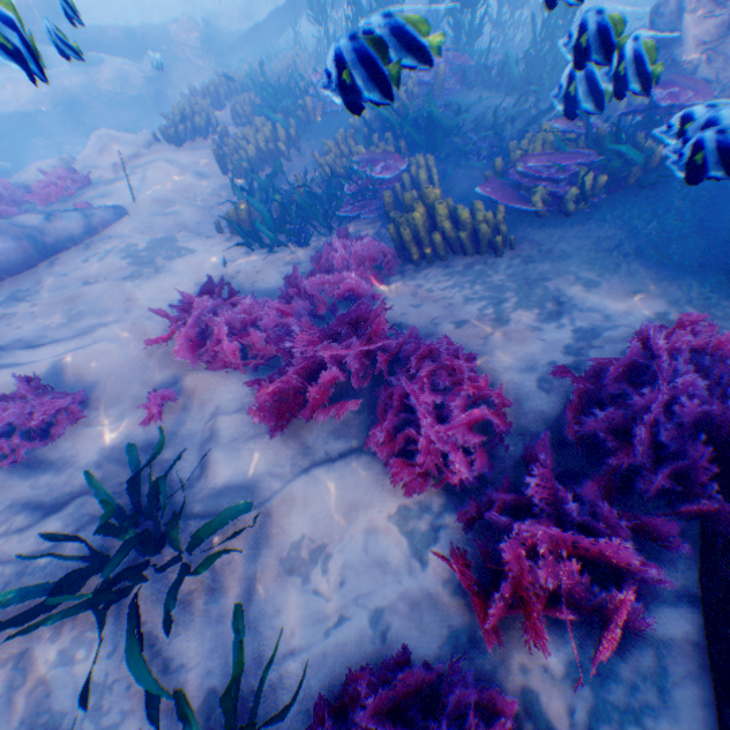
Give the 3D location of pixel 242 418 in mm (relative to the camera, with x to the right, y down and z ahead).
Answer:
(-1286, 557, 4442)

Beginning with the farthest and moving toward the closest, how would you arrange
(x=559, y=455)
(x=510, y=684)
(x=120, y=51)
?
1. (x=120, y=51)
2. (x=559, y=455)
3. (x=510, y=684)

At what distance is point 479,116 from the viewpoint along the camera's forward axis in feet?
26.4

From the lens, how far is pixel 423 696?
2540 mm

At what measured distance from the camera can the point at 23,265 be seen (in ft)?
23.3

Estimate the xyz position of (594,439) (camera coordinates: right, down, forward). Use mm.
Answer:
(1615, 520, 3175)

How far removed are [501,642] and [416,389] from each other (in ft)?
5.86

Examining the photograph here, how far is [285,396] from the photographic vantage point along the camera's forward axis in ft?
13.5

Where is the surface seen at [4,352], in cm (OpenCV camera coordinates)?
(-494, -17, 562)

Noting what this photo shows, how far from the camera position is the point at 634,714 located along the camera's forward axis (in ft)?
7.81

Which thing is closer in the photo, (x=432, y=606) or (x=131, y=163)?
(x=432, y=606)

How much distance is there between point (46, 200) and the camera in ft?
29.6

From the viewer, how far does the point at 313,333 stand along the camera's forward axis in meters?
4.51

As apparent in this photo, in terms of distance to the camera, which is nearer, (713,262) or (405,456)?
(405,456)

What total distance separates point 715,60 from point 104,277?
10719 mm

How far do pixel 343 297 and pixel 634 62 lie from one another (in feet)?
11.3

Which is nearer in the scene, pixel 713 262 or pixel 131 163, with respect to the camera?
pixel 713 262

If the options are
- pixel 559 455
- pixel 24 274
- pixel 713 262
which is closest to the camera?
pixel 559 455

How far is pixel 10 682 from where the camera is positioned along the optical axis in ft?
9.76

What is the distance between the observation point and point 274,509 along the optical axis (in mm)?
3702

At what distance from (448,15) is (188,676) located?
12.4 meters

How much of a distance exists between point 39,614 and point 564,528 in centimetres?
379

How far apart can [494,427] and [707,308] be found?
2391mm
